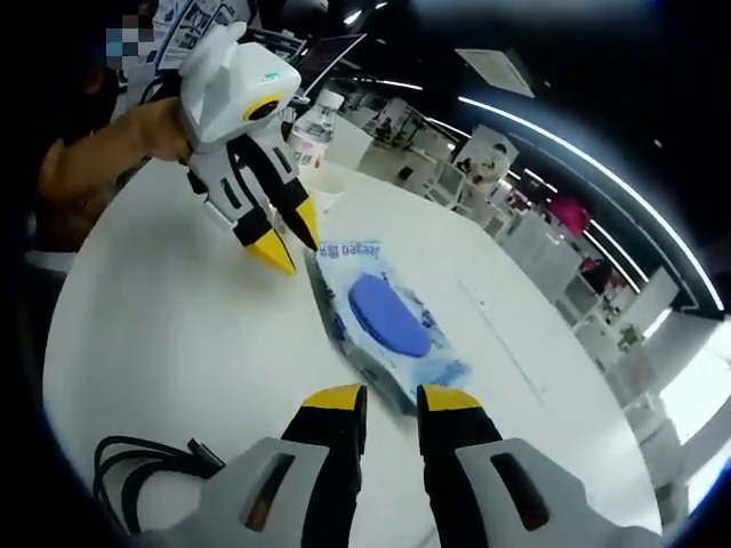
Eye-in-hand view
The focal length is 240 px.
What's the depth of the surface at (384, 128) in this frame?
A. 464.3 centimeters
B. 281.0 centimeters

A.

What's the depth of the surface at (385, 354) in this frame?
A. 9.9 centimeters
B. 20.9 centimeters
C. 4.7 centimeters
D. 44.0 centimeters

B.

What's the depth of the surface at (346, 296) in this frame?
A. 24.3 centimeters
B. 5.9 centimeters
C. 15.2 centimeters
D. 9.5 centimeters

A.

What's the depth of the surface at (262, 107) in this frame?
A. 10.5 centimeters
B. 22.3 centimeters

A.

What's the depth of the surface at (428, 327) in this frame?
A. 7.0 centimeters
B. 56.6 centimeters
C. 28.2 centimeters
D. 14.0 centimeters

C.

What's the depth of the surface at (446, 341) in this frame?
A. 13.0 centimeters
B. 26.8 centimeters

B.

